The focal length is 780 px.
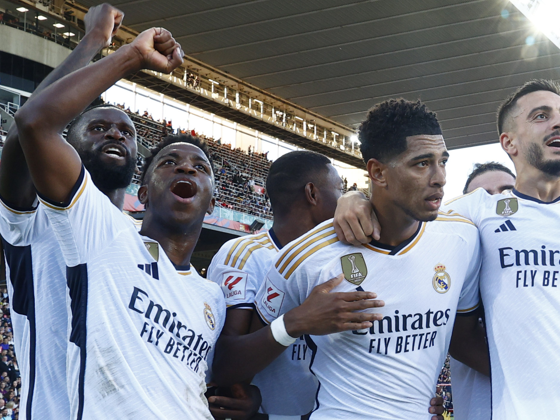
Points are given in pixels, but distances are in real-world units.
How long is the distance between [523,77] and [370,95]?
750 centimetres

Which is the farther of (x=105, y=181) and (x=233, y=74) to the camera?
(x=233, y=74)

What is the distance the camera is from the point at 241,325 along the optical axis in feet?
11.3

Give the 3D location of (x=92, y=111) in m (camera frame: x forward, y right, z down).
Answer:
(3.52, -0.80, -0.42)

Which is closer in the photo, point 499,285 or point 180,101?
point 499,285

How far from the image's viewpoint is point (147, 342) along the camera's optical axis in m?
2.89

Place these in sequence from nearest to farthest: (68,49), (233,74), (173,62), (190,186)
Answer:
(173,62) → (190,186) → (68,49) → (233,74)

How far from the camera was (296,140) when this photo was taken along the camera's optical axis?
42784mm

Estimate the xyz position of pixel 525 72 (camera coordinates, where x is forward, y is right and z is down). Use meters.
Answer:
(35.36, 11.20, -6.29)

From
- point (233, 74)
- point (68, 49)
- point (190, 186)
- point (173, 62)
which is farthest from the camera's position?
point (233, 74)

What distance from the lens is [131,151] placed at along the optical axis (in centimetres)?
352

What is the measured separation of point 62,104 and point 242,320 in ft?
4.08

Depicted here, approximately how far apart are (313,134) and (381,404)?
4024 centimetres

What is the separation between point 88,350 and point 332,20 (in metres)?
29.7

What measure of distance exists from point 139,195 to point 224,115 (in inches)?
1411

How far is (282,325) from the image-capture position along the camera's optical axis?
310 centimetres

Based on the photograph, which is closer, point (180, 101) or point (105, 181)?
point (105, 181)

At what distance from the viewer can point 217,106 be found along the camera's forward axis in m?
38.0

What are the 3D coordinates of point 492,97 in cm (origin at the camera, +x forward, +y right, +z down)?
(3835, 1051, -559)

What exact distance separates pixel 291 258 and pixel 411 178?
0.61m

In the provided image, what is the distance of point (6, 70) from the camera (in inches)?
1166

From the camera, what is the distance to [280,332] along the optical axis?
3101 millimetres

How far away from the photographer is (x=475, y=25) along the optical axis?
31.4 m
